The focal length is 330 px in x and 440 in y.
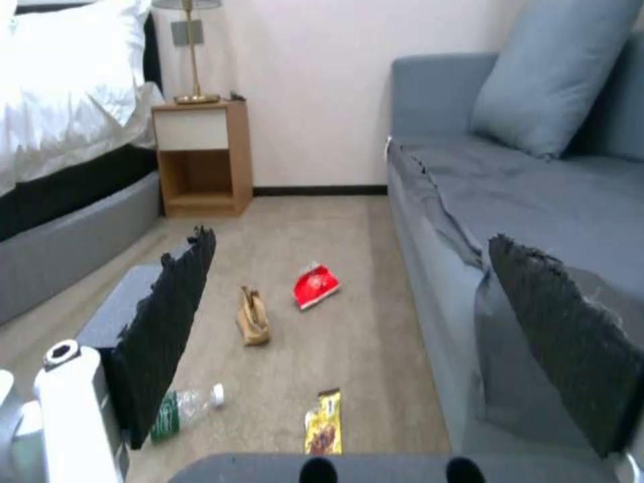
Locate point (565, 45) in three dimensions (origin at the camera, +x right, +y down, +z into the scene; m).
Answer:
(0.772, -0.470, 1.030)

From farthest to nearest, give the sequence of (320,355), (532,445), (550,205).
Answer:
(320,355), (550,205), (532,445)

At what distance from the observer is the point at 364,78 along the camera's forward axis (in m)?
1.81

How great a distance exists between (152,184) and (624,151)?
190.1 centimetres

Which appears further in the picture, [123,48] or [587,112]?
[123,48]

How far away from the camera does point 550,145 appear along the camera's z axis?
1022 mm

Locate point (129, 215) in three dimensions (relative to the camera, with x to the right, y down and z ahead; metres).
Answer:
(-0.853, -0.088, 1.431)

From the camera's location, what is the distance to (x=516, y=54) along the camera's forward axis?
1.27 meters

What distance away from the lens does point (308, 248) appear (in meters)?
1.39

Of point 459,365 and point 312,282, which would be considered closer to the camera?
point 459,365

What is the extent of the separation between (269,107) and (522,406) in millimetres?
1734

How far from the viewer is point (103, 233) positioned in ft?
4.25

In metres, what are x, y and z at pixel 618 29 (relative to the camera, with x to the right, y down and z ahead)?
(0.843, -0.455, 0.927)

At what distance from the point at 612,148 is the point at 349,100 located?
1185 millimetres

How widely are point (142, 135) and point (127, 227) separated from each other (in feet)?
1.31

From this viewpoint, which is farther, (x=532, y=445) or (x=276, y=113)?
(x=276, y=113)

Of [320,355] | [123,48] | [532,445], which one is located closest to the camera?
[532,445]

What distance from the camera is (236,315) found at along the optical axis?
1.02 m

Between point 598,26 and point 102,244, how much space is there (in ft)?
5.88

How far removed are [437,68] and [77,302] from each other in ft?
5.59

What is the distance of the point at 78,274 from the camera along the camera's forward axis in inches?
47.36

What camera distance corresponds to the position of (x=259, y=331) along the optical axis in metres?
0.89

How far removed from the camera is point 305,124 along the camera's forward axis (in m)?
1.90
